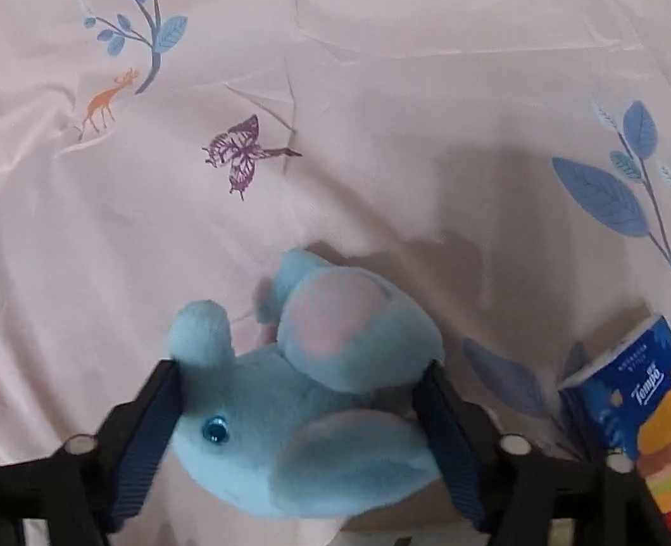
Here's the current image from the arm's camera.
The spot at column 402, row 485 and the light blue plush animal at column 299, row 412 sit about 3.6 centimetres from each other.
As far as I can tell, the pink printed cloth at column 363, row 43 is 22.2 centimetres from the camera.
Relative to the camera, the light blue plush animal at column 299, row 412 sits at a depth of 9.8 centimetres.
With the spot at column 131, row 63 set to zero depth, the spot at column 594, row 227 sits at -13.2 centimetres.
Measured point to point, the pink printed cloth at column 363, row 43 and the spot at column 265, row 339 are 19.3 centimetres apart.
